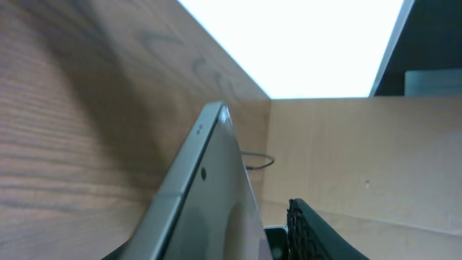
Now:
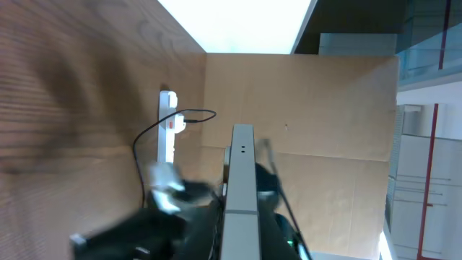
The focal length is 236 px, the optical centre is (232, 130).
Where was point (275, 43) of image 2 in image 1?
[350, 85]
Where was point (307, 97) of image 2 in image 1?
[395, 147]
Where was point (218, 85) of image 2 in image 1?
[282, 133]
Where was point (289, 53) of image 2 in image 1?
[367, 95]
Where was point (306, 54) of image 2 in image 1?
[389, 96]
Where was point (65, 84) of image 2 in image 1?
[101, 113]
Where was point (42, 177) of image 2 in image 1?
[54, 215]
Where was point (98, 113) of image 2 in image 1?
[136, 149]
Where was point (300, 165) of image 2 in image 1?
[391, 238]
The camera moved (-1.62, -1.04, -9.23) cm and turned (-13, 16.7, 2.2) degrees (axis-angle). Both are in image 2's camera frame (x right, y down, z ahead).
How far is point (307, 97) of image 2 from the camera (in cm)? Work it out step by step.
Match in image 1: (395, 147)
Lens distortion: small
Without the rotation = (395, 147) rotated by (13, -16.7, -2.2) degrees = (309, 90)
Parallax in y = 90 - 97 = -7 px, too small to triangulate
Estimated depth ≈ 95.3 cm
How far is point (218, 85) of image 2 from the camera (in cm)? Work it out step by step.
Match in image 1: (282, 133)
Lens distortion: small
Without the rotation = (282, 133) rotated by (13, -16.7, -2.2) degrees = (212, 78)
Parallax in y = 78 - 85 = -7 px, too small to triangulate
Estimated depth ≈ 101.7 cm
